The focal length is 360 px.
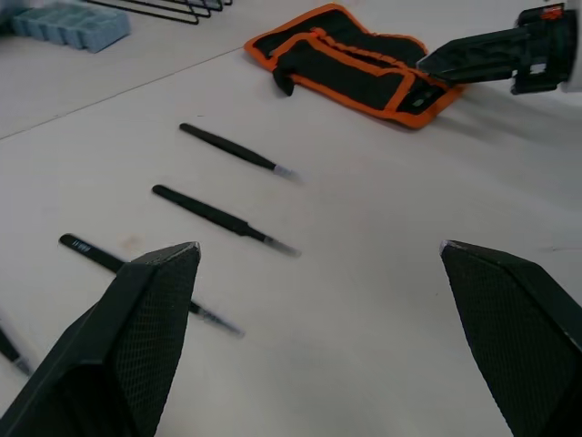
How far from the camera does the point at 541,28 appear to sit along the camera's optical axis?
255 mm

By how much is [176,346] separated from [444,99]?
0.311 m

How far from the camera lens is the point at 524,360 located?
0.067m

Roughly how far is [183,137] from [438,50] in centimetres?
22.2

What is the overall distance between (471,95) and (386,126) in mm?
112

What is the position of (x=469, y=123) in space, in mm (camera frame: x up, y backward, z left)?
(83, -313, -159)

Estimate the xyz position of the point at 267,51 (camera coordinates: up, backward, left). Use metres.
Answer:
(0.167, -0.359, 0.022)

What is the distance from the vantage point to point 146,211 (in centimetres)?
22.9

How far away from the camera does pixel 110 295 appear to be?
0.218 ft

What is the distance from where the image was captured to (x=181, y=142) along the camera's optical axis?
0.278 metres

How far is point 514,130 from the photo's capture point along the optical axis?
30.8 cm

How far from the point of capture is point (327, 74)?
0.332 metres

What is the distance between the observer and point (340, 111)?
12.61 inches

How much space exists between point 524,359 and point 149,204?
0.715 ft

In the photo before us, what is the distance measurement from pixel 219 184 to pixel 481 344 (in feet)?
0.649

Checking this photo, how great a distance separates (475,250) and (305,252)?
131mm

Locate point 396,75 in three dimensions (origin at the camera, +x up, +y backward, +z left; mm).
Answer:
(127, -318, -96)

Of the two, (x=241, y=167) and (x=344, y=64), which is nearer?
(x=241, y=167)

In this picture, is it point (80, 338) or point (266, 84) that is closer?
point (80, 338)

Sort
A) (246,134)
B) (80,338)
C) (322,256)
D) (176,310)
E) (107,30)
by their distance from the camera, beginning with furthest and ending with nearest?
(107,30) → (246,134) → (322,256) → (176,310) → (80,338)

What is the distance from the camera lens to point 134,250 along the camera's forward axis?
8.13 inches

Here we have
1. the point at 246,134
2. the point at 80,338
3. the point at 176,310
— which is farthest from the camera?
the point at 246,134
